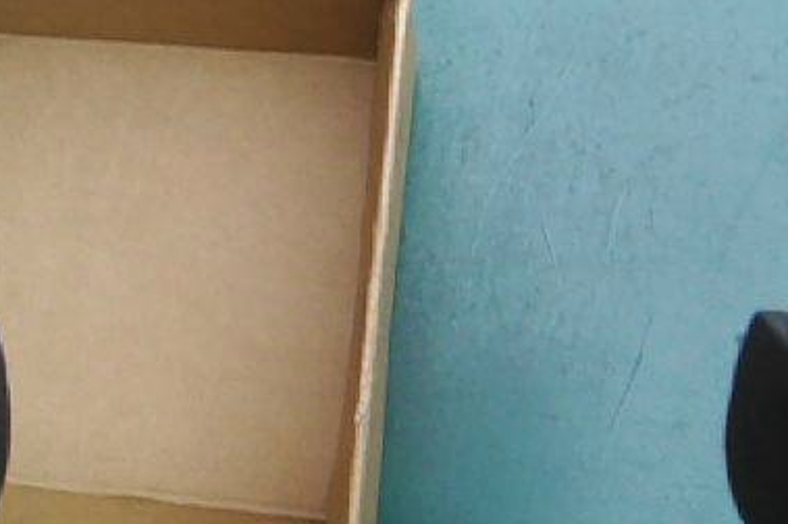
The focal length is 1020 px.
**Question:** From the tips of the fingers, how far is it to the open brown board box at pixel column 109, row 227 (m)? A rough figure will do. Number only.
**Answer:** 0.30

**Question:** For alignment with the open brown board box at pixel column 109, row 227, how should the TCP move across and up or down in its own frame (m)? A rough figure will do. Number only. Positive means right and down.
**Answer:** -0.10, 0.11

